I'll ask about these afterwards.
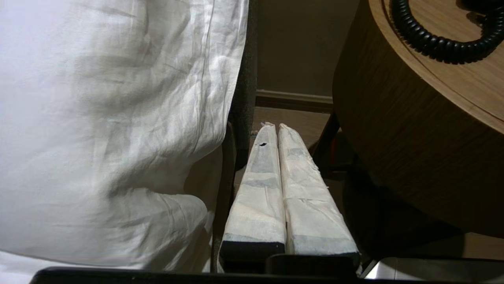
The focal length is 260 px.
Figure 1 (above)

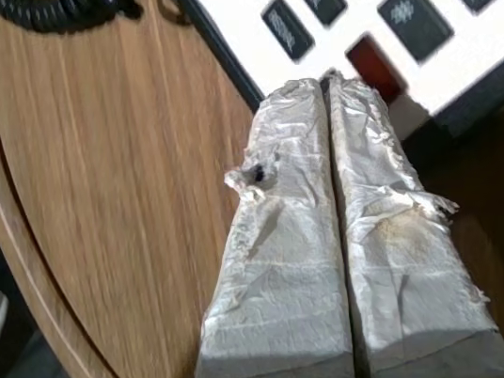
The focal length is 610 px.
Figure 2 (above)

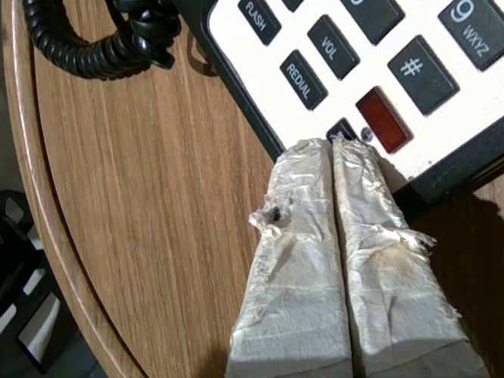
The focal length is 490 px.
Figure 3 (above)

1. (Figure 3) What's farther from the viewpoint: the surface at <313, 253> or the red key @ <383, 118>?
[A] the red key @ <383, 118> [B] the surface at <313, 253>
A
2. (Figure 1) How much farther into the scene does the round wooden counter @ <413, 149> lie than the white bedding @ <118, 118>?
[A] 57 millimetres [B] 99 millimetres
B
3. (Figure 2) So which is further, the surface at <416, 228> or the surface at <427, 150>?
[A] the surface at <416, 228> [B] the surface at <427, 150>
B
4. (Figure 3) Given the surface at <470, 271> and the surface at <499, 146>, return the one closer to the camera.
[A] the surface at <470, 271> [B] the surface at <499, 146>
B
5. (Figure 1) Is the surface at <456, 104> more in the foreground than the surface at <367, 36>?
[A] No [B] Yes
B
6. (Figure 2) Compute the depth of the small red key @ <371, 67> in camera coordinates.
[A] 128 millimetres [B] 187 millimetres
A
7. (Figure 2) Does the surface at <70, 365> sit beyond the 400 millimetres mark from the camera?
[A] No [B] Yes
A
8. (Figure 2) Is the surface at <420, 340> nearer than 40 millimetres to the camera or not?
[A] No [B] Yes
A
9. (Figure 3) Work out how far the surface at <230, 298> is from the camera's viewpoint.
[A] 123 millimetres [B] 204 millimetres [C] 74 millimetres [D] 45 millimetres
B
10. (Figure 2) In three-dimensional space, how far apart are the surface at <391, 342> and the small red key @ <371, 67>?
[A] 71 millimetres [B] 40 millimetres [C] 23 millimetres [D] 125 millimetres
A
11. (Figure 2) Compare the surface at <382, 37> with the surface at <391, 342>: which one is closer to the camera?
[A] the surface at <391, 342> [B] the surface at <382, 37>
A
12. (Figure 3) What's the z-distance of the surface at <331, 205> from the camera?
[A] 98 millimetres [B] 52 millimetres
A
